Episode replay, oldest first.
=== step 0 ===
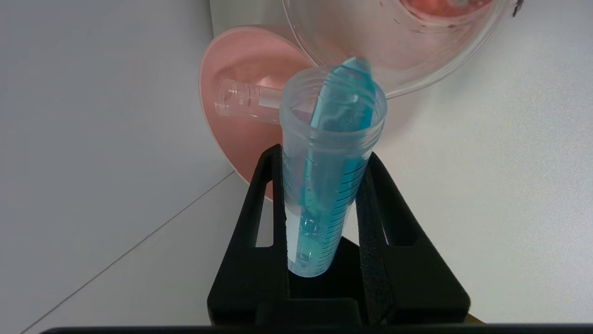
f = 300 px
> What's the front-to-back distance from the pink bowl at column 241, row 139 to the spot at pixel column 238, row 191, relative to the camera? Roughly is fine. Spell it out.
twenty centimetres
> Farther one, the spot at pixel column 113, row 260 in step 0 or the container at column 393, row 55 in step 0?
the spot at pixel column 113, row 260 in step 0
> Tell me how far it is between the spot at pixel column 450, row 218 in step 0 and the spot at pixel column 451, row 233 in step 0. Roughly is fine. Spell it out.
two centimetres
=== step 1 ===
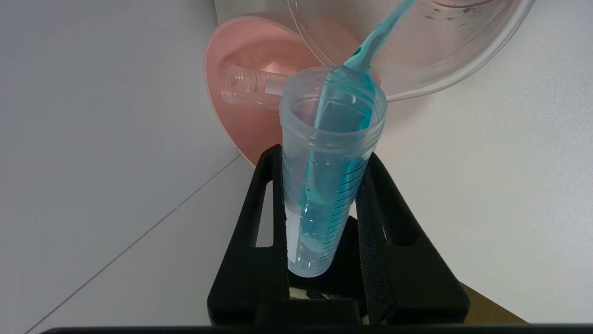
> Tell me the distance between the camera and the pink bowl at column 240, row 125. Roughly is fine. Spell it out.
twenty-eight centimetres
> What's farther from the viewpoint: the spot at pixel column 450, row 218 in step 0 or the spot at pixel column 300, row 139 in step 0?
the spot at pixel column 450, row 218 in step 0
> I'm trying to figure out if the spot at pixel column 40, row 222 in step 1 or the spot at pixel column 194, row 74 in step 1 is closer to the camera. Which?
the spot at pixel column 40, row 222 in step 1
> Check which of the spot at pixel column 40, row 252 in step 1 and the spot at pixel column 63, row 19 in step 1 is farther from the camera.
the spot at pixel column 40, row 252 in step 1
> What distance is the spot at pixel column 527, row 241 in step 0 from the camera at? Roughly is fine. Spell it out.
twenty-three centimetres
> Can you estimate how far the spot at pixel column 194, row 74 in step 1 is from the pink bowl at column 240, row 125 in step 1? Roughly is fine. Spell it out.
nine centimetres
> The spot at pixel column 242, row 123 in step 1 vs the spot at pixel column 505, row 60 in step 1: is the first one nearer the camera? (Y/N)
N
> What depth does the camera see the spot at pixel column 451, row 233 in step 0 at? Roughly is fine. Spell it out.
twenty-seven centimetres
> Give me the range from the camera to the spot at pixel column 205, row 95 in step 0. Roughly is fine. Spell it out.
twenty-five centimetres
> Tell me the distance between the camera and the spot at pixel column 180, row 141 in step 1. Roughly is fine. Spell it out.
thirty-four centimetres
